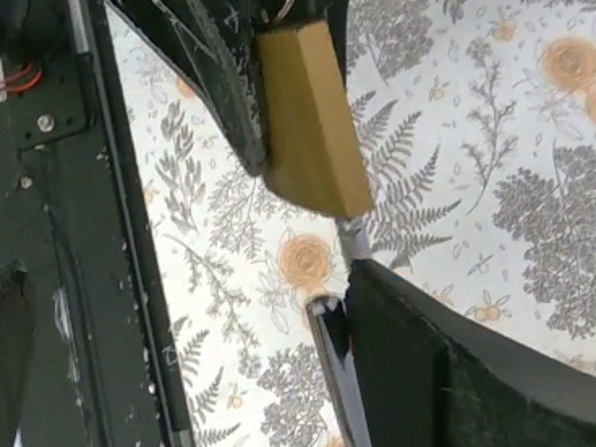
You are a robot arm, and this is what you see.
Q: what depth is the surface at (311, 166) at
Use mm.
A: 185 millimetres
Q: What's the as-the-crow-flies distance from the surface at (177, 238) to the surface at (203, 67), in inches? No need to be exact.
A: 15 inches
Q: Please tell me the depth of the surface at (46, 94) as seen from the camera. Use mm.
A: 580 millimetres
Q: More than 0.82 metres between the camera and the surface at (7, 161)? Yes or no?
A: No
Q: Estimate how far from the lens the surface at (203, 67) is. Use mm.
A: 196 millimetres
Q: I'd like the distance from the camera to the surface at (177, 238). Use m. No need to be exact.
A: 0.55 metres
